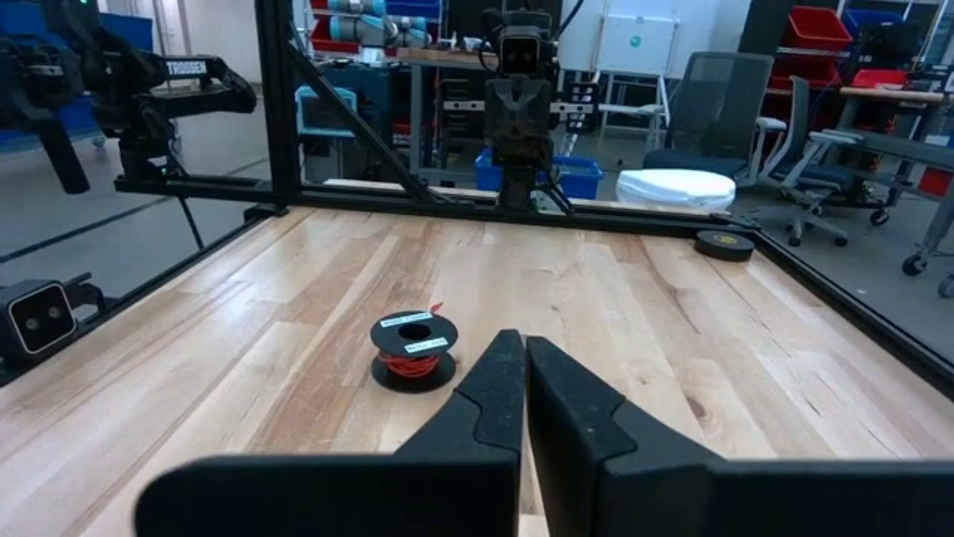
- Which vertical rule-of-thirds line is the dark round disc @ 720,245 farther from: right or left?
= left
- If a cursor moved straight across the picture from right to left, would it pass the dark round disc @ 720,245 before the spool @ 415,334?
= yes
- Trimming the image from the bottom edge upward, which of the dark round disc @ 720,245 or the spool @ 415,334 stays visible longer?
= the dark round disc
- Picture a shutter sliding up over the image from the bottom. Which gets covered first: the dark round disc @ 720,245 or the spool @ 415,334?
= the spool
